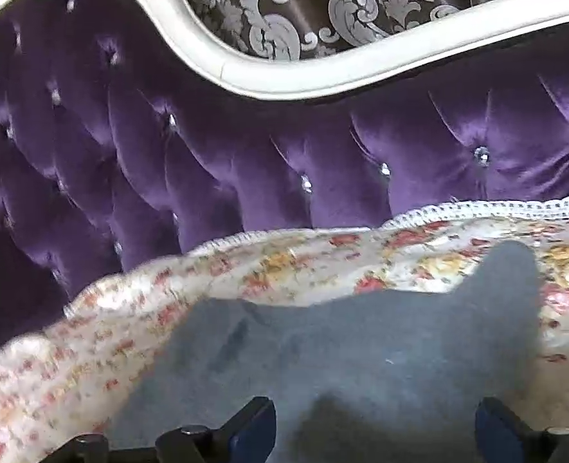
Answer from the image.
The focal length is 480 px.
Between pixel <390, 78> and pixel <272, 120>, the one that lies farther from the camera is pixel <272, 120>.
Taking pixel <273, 149> as the reference, pixel <43, 211> is farther away by 111 mm.
In this image, the depth of pixel <42, 438> is roughly 323 mm.
